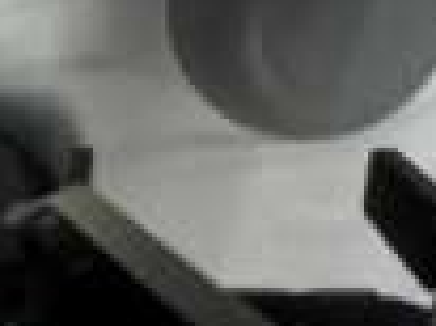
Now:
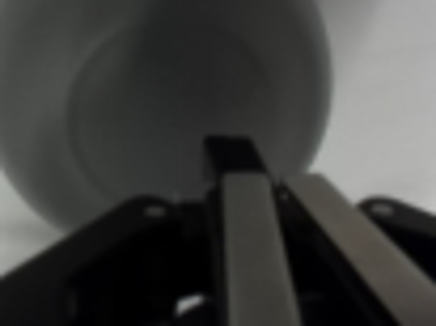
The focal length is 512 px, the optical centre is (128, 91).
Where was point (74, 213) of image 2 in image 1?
[271, 112]
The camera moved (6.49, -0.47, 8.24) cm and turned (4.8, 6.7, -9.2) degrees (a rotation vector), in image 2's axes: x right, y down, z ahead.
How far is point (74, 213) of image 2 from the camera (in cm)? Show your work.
Same point in image 1: (271, 112)
Lens distortion: small
With the camera's turn undone = (271, 112) rotated by (-4.8, -6.7, 9.2) degrees = (201, 172)
Shift in x = 201 - 74 = 127 px
Pixels from centre = 201 - 128 = 73 px
Depth = (focal length * move right - pixels from centre * move ahead) / shift = (512 * 6.49 - 73 * 8.24) / 127 = (3322.88 - 601.52) / 127 = 2721.36 / 127 = 21.4 cm
